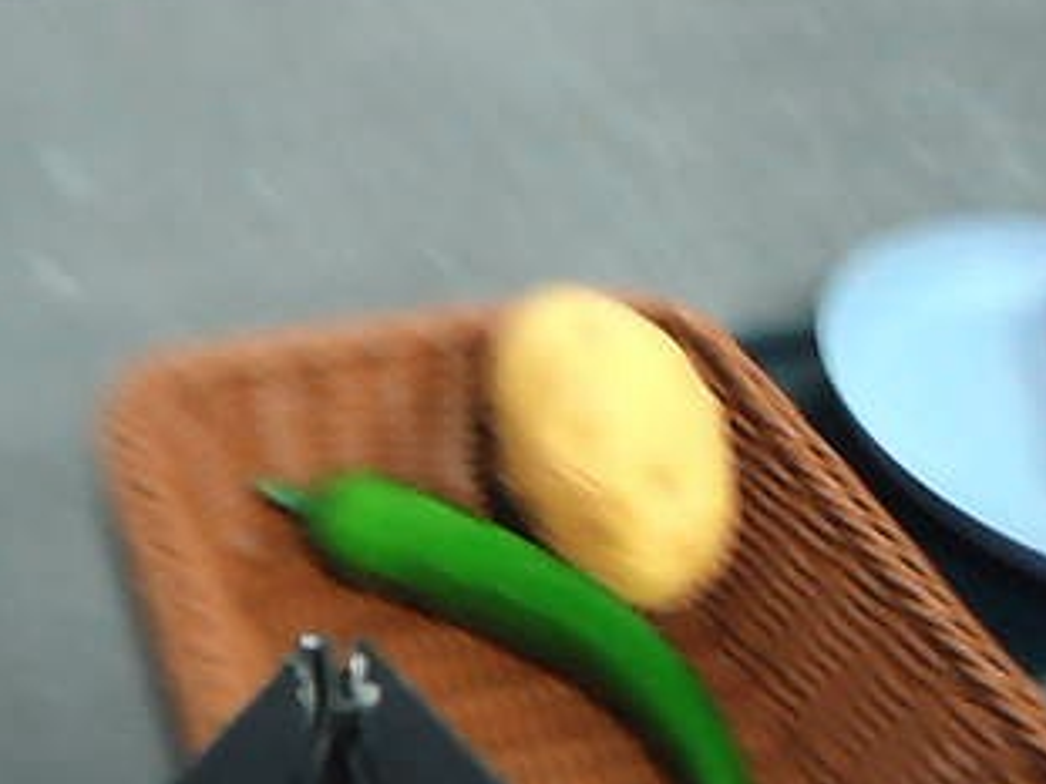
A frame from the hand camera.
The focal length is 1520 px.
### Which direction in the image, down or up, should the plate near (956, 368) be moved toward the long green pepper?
down

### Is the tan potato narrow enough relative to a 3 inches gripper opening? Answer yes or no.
yes

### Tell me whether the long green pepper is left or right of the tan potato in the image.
left

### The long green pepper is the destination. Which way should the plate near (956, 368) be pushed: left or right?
left

